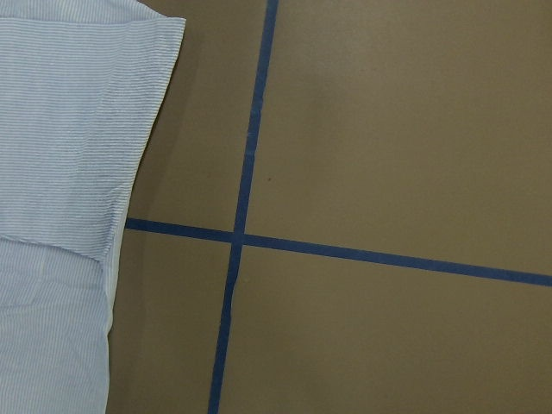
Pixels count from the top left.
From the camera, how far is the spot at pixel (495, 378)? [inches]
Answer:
14.4
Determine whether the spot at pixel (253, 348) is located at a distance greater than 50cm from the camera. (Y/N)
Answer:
N
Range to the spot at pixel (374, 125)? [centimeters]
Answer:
36.1
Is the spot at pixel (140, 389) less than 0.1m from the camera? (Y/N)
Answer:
N
